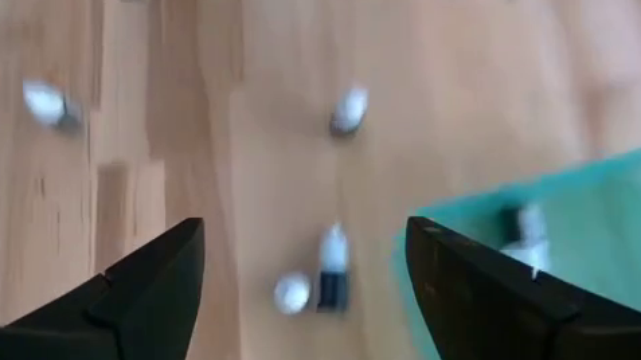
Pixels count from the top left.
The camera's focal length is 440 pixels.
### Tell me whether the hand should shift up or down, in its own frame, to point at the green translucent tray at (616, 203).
down

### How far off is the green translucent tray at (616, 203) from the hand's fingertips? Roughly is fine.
25 cm

